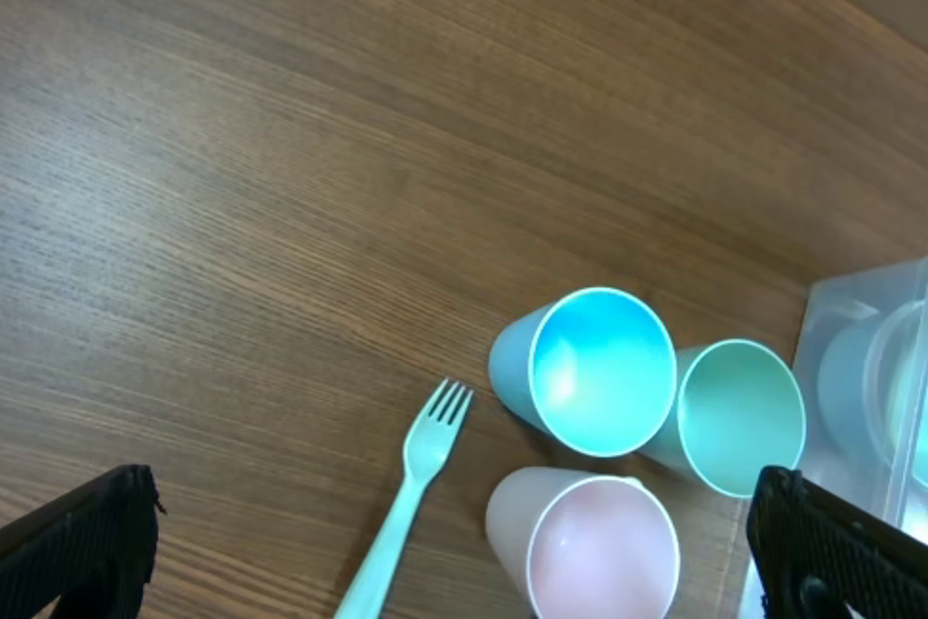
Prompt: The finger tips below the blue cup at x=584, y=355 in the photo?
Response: yes

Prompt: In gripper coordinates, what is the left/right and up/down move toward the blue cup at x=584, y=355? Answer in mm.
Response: right 72, then down 122

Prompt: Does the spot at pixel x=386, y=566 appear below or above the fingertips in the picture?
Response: below

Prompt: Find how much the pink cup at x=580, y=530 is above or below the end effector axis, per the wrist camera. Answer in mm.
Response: down 164

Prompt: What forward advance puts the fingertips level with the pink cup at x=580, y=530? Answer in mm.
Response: 139

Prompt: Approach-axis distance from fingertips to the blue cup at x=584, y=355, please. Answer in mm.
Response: 226

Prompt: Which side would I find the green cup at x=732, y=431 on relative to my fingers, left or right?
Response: right

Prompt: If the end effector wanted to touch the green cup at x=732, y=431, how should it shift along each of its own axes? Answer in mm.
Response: right 150, then down 150, then forward 194

